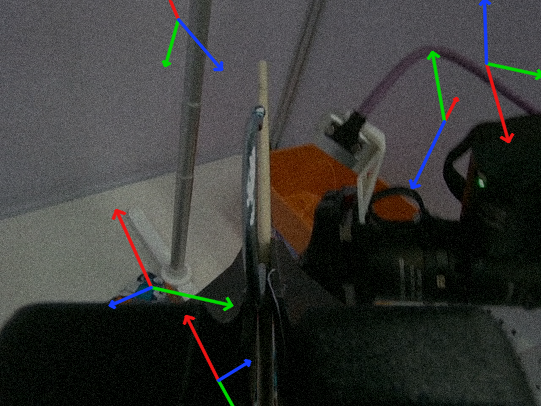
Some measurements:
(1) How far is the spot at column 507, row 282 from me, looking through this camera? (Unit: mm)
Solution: 186mm
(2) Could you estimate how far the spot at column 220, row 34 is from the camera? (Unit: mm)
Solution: 706mm
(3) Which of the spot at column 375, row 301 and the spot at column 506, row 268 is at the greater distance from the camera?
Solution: the spot at column 375, row 301
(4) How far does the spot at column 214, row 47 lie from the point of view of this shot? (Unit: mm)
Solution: 715mm
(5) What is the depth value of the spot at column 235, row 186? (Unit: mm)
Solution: 859mm
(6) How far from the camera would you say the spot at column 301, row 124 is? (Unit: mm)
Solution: 986mm
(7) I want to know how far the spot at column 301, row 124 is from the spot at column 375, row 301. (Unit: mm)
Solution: 830mm
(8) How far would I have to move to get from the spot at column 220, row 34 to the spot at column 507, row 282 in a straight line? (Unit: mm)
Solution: 708mm
